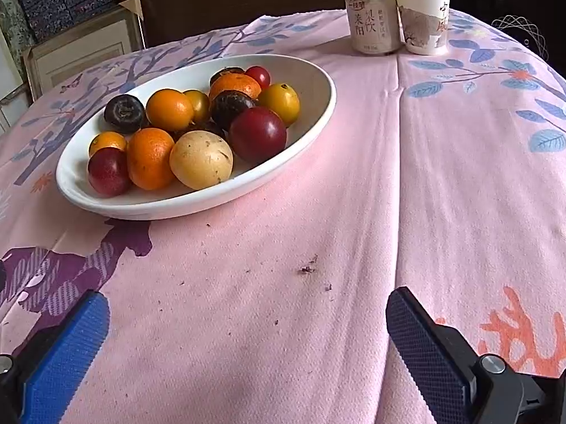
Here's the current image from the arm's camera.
Rotate this picture by 180°. Which side is the can at [370, 1] on relative to the dark brown round fruit at [229, 104], right or left? -> left
After a horizontal flip of the picture, which one should I tell a viewer is the leftmost, the paper cup at [423, 1] or the small orange at [150, 147]? -> the paper cup
Which horizontal direction in the image must a gripper holding the dark brown round fruit at [229, 104] go to deliver it to the paper cup at [423, 1], left or right? -> right
If the photo is trimmed a little at a time from the top, which of the small orange at [150, 147] or the paper cup at [423, 1] gets cut off first? -> the paper cup
Which way would a fan aimed from the small orange at [150, 147] at the can at [370, 1] push the air, right or left as seen by the camera? -> right
